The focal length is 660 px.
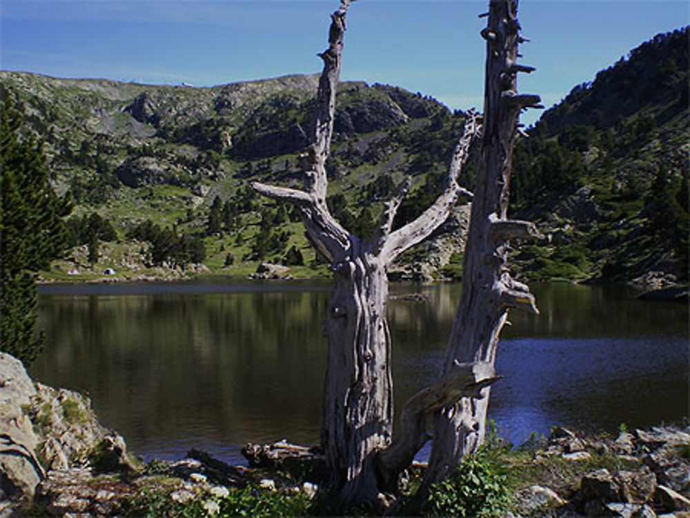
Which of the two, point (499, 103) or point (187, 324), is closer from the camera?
point (499, 103)

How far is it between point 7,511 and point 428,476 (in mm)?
7027

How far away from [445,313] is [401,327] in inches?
476

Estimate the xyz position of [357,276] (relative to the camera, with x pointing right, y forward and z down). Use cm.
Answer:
(25, 1320, 36)

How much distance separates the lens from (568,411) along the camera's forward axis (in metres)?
26.5

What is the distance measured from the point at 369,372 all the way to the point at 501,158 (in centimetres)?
475

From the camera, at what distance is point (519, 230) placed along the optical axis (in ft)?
37.2

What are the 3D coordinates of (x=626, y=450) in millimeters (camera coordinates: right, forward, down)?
(6844, 16141, 4653)

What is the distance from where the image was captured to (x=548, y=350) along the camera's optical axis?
41219 mm

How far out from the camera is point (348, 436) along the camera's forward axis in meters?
12.7

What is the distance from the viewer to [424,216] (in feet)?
49.0

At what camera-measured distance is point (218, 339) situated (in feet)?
155

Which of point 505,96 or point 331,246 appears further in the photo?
point 331,246

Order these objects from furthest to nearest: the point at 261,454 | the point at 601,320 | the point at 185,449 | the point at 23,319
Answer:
the point at 601,320
the point at 23,319
the point at 185,449
the point at 261,454

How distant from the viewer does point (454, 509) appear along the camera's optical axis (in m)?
10.6

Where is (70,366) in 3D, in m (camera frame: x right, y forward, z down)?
(-15.09, 36.47, 5.92)

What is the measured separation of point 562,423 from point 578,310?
40957 millimetres

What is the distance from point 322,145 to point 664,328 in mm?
42457

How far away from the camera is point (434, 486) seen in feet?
35.9

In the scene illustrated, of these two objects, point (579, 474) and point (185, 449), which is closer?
point (579, 474)

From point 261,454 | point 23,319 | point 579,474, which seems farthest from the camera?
point 23,319

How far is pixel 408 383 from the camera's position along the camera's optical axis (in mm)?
31891

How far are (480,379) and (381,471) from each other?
3082 millimetres
